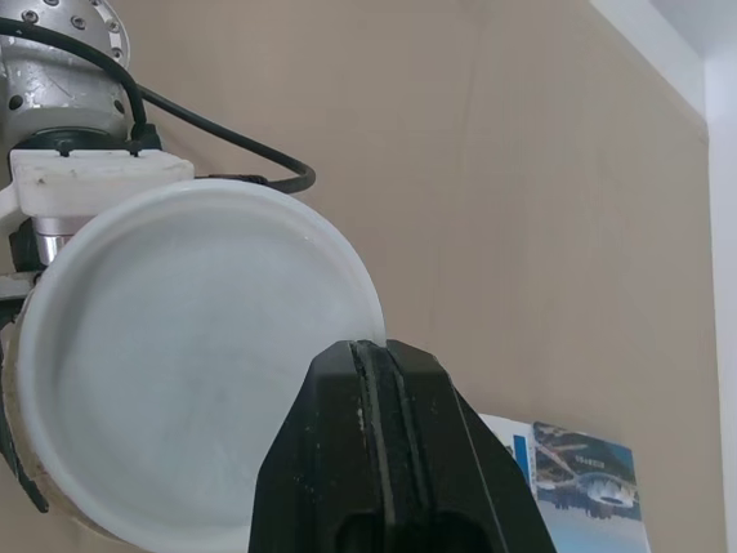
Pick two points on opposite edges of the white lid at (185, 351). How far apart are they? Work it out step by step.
Physical span ≈ 6.5 cm
Edges: (83, 509), (287, 196)
Apparent span = sqrt((287 - 83)^2 + (509 - 196)^2) = 374 px
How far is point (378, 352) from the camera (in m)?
0.085
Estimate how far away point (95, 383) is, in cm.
9.2
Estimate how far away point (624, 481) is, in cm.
35.1
